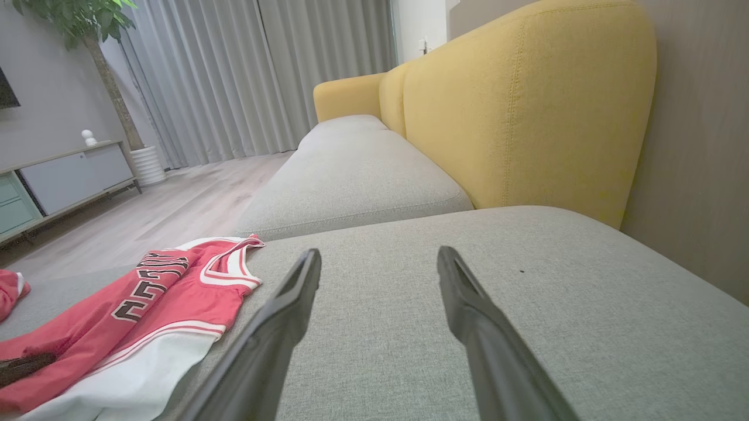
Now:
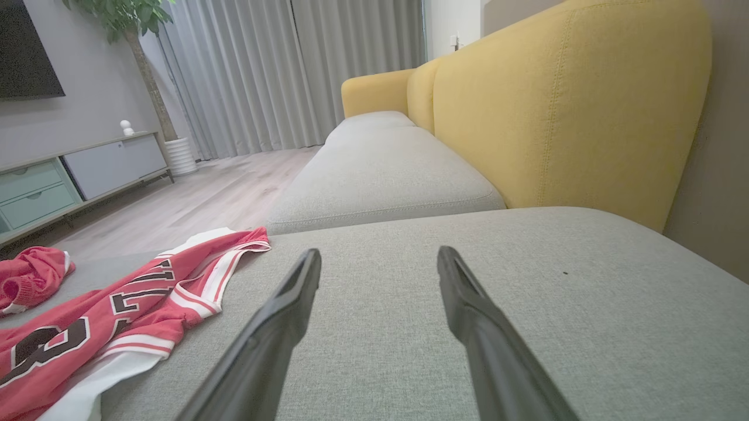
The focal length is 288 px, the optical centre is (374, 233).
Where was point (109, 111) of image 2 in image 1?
[68, 121]
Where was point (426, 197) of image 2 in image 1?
[395, 201]
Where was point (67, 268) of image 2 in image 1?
[20, 290]
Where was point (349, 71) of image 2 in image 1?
[320, 74]
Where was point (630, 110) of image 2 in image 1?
[583, 111]
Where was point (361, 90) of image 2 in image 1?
[334, 94]
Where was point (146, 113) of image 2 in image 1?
[109, 121]
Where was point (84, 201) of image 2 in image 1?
[45, 216]
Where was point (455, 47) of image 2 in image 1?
[424, 51]
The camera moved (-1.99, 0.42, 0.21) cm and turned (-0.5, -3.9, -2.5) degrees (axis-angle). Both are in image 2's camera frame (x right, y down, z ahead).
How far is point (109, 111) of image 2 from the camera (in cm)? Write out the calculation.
Match in image 1: (68, 121)
Lens distortion: too large to triangulate
Depth by eye: about 250.0 cm
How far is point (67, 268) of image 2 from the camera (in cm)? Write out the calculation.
Match in image 1: (20, 290)
Lens distortion: too large to triangulate
Depth by eye: about 43.8 cm
